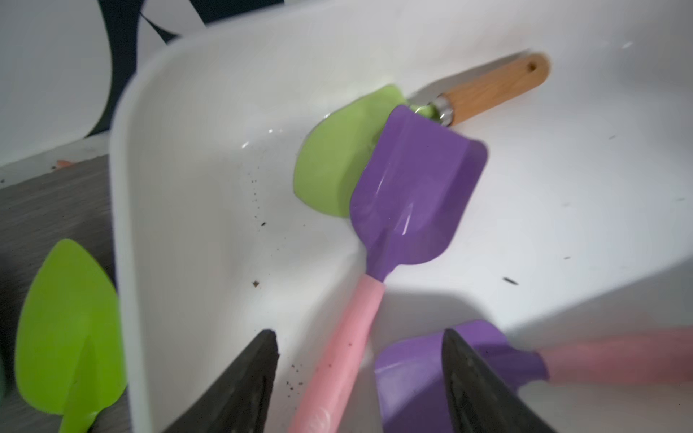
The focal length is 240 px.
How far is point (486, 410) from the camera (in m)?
0.063
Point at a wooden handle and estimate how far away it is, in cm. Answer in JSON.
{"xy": [482, 93], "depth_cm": 15.9}
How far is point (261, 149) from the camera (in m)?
0.163
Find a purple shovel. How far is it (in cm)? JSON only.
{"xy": [422, 172], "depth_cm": 14.0}
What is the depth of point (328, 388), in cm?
12.1
